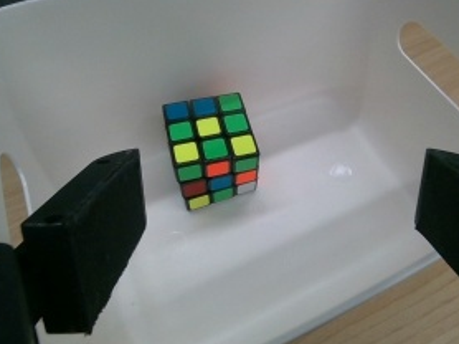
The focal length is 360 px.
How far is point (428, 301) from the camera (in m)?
0.246
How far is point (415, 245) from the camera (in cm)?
26.2
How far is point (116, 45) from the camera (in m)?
0.205
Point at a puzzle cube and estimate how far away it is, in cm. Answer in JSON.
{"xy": [213, 144], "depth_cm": 23.2}
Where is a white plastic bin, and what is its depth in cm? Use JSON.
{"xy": [271, 25], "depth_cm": 24.7}
